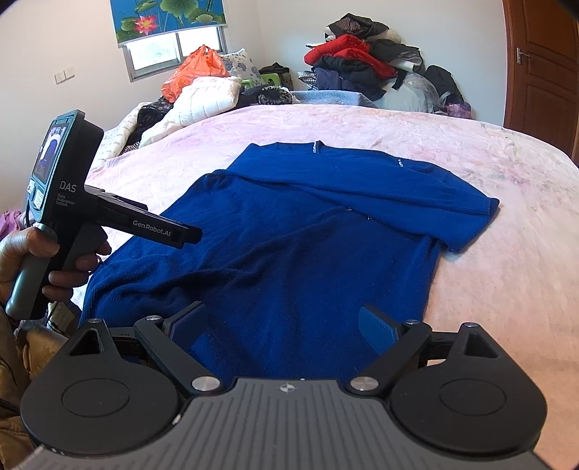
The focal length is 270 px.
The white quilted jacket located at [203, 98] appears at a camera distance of 0.98 meters.
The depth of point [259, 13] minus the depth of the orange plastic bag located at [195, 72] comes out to 1.16 meters.
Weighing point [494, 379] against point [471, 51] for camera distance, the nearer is point [494, 379].
